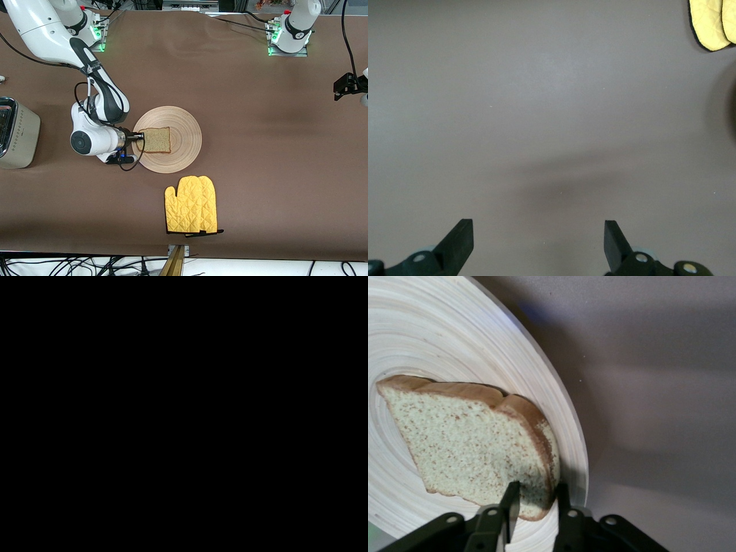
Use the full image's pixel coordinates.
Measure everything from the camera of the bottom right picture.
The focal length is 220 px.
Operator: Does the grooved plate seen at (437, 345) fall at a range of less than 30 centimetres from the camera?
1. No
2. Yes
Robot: 2. Yes
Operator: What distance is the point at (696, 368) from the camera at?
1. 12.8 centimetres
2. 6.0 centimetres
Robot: 1. 12.8 centimetres
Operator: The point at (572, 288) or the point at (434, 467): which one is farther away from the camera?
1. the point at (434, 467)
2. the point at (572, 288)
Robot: 1. the point at (434, 467)
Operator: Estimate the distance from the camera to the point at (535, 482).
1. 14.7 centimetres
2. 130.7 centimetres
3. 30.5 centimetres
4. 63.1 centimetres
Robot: 1. 14.7 centimetres
